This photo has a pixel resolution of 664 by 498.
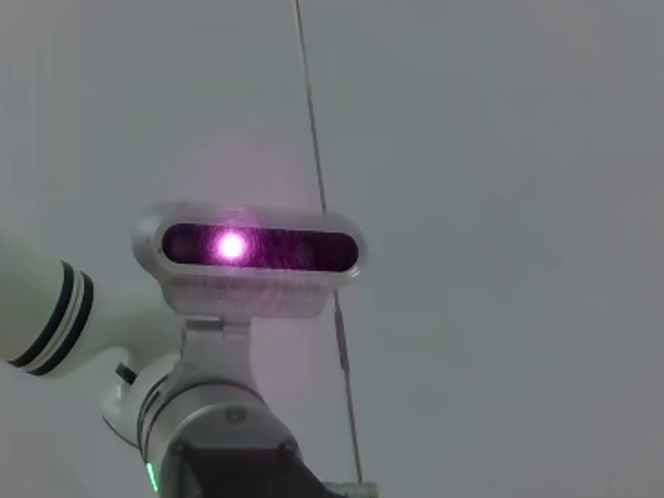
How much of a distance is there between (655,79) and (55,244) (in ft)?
1.350

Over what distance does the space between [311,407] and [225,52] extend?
243 mm

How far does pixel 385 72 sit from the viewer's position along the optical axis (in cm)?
73.8

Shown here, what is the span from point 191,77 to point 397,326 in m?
0.215

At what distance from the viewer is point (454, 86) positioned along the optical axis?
745 mm

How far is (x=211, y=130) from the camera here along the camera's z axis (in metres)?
0.722

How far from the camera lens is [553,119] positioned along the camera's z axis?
755 millimetres

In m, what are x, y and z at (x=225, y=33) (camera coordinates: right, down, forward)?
(-0.069, -0.139, 0.721)

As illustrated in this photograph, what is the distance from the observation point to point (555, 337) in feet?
2.513

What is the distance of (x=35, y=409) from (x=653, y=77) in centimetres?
46.5

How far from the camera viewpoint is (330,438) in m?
0.752

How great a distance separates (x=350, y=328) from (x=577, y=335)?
15.6cm

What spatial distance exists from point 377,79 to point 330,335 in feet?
0.568

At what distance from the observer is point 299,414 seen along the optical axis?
2.456 feet

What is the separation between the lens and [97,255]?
0.715 metres

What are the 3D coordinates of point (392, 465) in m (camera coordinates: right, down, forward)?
(0.041, 0.148, 0.754)

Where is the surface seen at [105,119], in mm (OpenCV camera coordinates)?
(-147, -84, 712)

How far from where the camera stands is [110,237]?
71.6 centimetres
